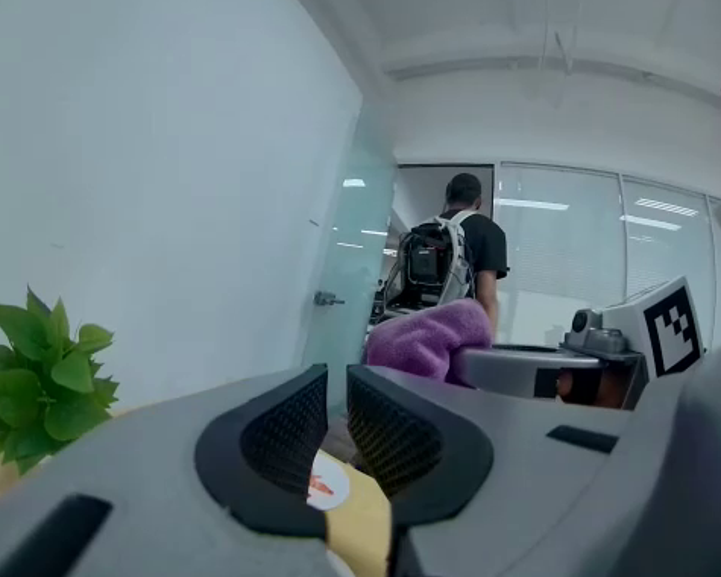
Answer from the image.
Check whether the distance from the camera to the spot at pixel (x=506, y=222) exceeds 4 feet. Yes or no? -> yes
The spot at pixel (x=506, y=222) is how far from the spot at pixel (x=539, y=280), in feet? -> 1.7 feet
Depth to the spot at pixel (x=140, y=148), please. I need it in feet. -> 1.3 feet
The spot at pixel (x=140, y=148) and the spot at pixel (x=343, y=134): distance, in feet? -> 3.8 feet
I need the actual distance from the spot at pixel (x=164, y=255) to the spot at pixel (x=545, y=233), not the on-screen one. I need it in feet. -> 7.4 feet
Determine whether the spot at pixel (x=164, y=255) is positioned at a distance of less than 4 feet from the camera. Yes or no? -> yes
Which object, the spot at pixel (x=539, y=280) or the spot at pixel (x=269, y=298), has more distance to the camera? -> the spot at pixel (x=539, y=280)
The spot at pixel (x=343, y=134) or the spot at pixel (x=545, y=233): which one is nearer the camera? -> the spot at pixel (x=343, y=134)
